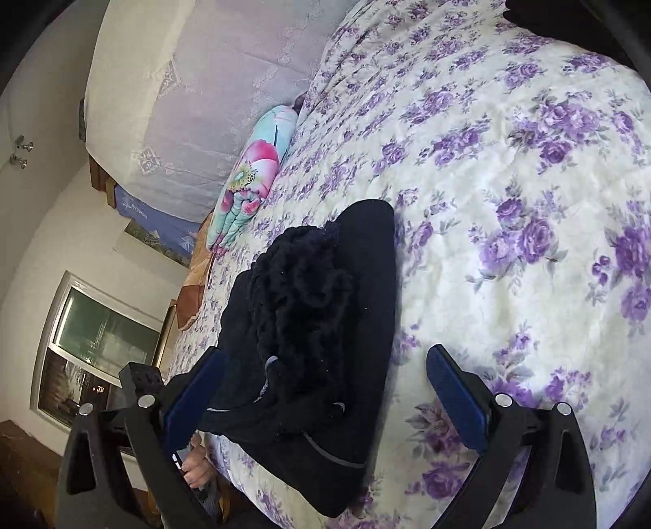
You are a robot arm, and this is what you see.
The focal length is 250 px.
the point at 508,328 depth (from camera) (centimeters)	8.7
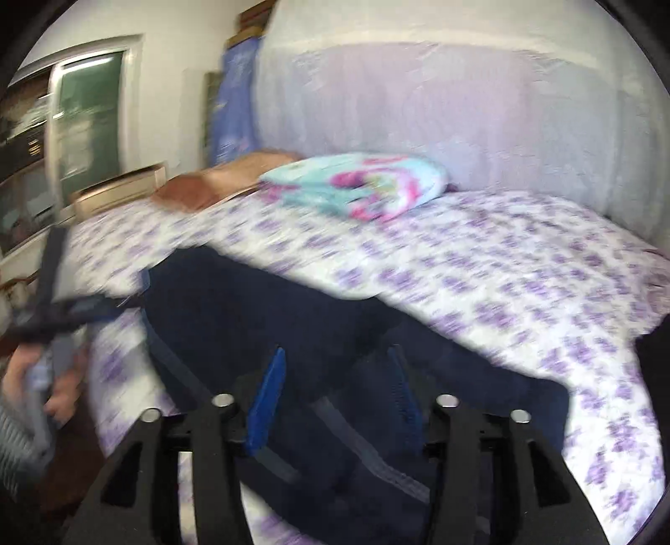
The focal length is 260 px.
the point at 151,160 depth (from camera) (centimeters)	117.9
